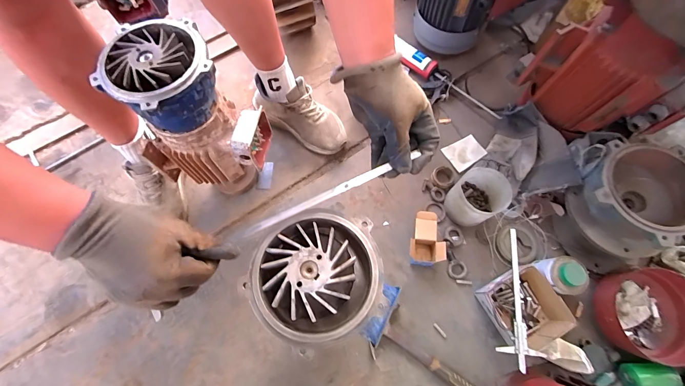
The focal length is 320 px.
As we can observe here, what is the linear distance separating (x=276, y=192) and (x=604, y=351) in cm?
88.1

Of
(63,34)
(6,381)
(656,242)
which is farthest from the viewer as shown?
(6,381)

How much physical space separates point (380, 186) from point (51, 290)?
34.44 inches

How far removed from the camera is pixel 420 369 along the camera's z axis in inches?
29.08

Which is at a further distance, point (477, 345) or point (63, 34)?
point (477, 345)

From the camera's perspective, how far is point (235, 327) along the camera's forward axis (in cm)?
76.6

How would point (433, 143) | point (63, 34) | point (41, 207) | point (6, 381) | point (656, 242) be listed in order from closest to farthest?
point (41, 207), point (433, 143), point (63, 34), point (656, 242), point (6, 381)

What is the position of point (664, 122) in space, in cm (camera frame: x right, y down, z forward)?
(63.7, -14.0, 63.4)

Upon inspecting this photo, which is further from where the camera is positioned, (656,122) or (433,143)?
(656,122)

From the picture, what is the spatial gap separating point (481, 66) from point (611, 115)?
0.40m

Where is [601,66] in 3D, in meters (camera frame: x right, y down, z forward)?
(0.531, -0.259, 0.656)

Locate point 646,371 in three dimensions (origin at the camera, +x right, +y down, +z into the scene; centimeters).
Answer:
(64.1, 37.6, 67.5)

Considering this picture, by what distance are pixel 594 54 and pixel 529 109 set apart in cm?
17.7

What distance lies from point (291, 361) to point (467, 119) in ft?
2.61

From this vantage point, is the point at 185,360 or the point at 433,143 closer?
the point at 433,143

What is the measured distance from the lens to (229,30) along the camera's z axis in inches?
27.45

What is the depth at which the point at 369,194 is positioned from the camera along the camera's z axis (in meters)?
0.88

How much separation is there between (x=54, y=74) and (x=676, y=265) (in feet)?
4.41

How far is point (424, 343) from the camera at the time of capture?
75.6 centimetres

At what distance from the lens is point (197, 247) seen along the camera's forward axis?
35.2cm

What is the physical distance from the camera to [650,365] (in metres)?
0.68

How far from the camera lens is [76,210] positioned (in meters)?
0.30

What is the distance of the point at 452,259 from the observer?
80.9 cm
